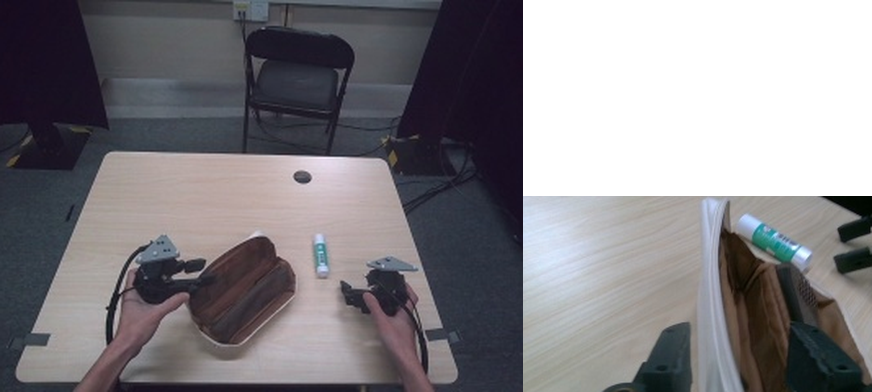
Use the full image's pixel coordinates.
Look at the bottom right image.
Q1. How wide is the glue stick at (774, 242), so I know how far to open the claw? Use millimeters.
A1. 26 millimetres

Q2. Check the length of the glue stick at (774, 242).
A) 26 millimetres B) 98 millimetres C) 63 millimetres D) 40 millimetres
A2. B) 98 millimetres

